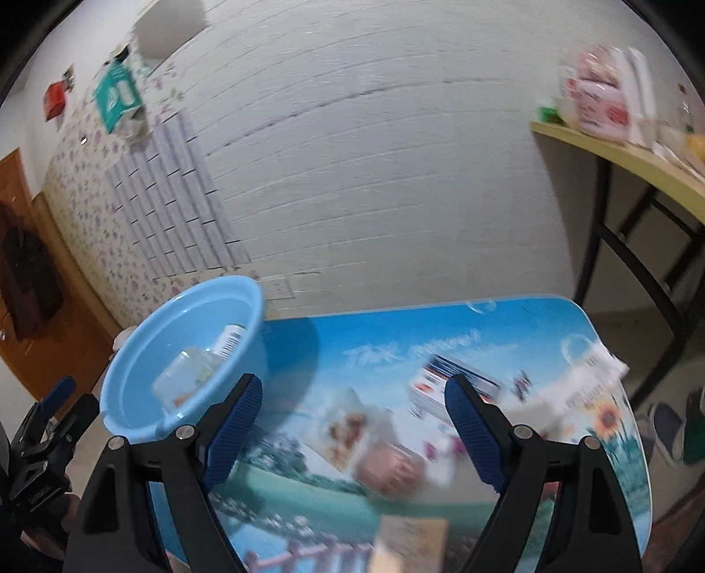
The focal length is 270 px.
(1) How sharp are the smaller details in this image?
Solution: They look soft and slightly blurred, so small print on the packages is hard to read.
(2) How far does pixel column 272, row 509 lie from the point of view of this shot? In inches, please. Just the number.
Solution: 7.0
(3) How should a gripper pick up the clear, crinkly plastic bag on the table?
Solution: Pinch the plastic gently from above and lift slowly so that it doesn't tear or spill what's inside.
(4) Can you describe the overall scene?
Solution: A table with a colourful printed cover stands against a white, brick-patterned wall, holding a round plastic tub and several small packages. A wooden-topped shelf or table with dark legs is on the right, and a brown door is on the left. Dark gripper parts reach in from the bottom and left edges.
